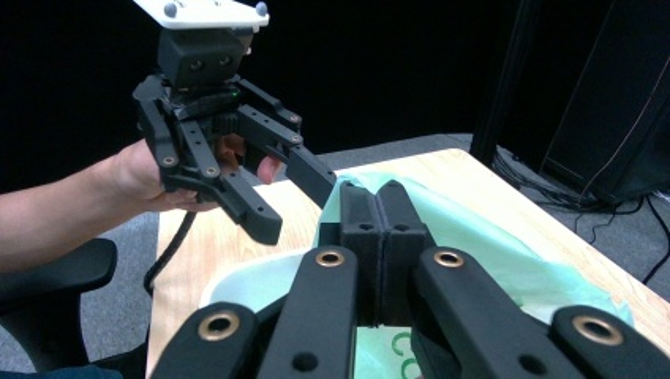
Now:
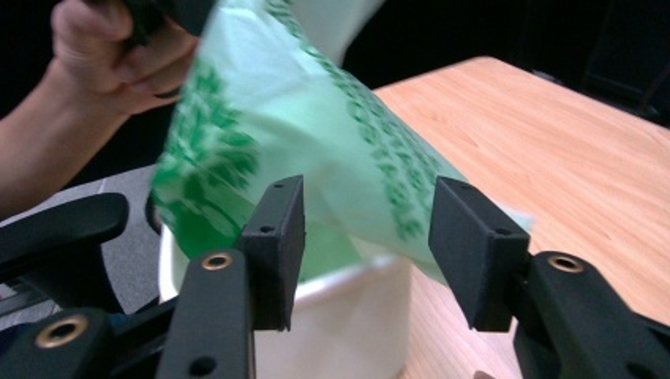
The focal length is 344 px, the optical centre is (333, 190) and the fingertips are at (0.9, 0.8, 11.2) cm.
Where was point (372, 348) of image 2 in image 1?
out of view
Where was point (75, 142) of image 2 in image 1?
[97, 225]
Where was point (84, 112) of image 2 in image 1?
[116, 208]
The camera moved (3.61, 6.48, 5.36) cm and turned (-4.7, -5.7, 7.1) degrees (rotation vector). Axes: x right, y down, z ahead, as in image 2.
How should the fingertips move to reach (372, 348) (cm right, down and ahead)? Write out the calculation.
Same point in image 1: out of view, so can't triangulate
Estimated depth ≈ 21.5 cm
Right of the camera = (x − centre x) × depth / focal length = (372 − 333) × 21.5 / 344 = 2.4 cm
Down from the camera = (y − centre y) × depth / focal length = (348 − 190) × 21.5 / 344 = 9.9 cm
From the fingertips = (right, down, depth) − fingertips = (2.4, 9.9, 21.5) − (0.9, 0.8, 11.2) = (1.5, 9.1, 10.3) cm
Between the fingers? no
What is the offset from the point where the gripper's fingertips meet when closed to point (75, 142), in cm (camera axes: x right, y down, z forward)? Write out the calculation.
Same point in image 1: (97, 225)
Lens distortion: small
With the camera's turn undone = (97, 225) rotated by (4.7, 5.7, -7.1) degrees = (150, 220)
Disparity in y = 220 − 142 = 78 px
Pixels from centre = 220 − 190 = 30 px
Depth = (focal length × move down − pixels from centre × move ahead) / disparity = (344 × 6.48 − 30 × 5.36) / 78 = (2229.12 − 160.8) / 78 = 2068.32 / 78 = 26.5 cm
Right of the camera ≈ -20.1 cm
Down from the camera ≈ -3.7 cm
From the fingertips = (right, down, depth) − fingertips = (-20.1, -3.7, 26.5) − (0.9, 0.8, 11.2) = (-21.0, -4.5, 15.3) cm
Between the fingers? no
